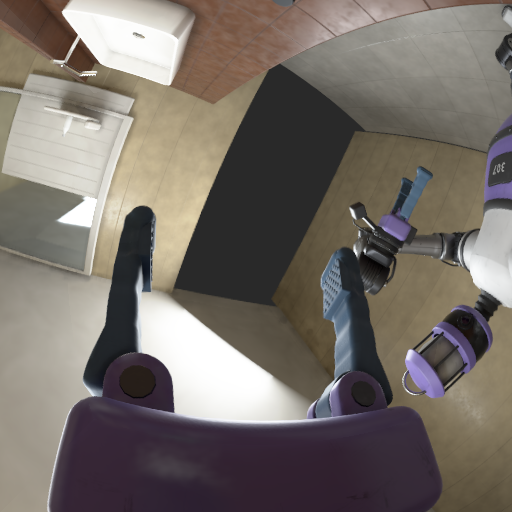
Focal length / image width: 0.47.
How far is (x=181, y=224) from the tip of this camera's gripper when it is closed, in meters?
2.362

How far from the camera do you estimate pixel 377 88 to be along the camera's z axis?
165.4 centimetres

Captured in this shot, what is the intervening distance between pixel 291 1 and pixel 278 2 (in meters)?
0.022

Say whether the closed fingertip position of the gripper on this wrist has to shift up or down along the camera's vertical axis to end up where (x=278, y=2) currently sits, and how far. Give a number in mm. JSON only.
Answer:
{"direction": "up", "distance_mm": 344}

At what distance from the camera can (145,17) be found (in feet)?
1.395

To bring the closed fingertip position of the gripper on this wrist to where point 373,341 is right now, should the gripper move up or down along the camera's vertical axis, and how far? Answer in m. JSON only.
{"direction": "down", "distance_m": 0.039}

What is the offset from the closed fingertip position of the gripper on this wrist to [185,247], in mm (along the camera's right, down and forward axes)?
(-743, -85, 2343)

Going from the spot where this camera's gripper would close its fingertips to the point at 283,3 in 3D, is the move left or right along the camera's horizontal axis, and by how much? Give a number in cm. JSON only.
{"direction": "right", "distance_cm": 4.4}

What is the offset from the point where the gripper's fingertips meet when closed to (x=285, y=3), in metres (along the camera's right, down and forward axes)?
(0.046, -0.339, 0.060)

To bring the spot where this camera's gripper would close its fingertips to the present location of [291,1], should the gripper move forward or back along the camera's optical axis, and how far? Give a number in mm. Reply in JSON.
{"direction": "forward", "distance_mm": 52}

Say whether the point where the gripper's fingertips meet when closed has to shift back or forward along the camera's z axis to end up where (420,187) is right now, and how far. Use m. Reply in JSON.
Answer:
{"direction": "forward", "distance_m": 0.197}

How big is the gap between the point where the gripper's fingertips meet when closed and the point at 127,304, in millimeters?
78

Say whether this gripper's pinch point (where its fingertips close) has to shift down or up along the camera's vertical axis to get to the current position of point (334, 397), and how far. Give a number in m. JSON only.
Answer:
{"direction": "down", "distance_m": 0.048}

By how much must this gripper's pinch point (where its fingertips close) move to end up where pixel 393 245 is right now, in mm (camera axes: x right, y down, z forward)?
(257, -14, 255)

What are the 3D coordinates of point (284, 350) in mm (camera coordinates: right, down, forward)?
(326, 1082, 2596)

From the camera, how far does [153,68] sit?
3.363 feet

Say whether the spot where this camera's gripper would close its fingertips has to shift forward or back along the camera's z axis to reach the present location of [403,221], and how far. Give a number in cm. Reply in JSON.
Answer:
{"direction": "forward", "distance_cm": 23.0}

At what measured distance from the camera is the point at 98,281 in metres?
2.153
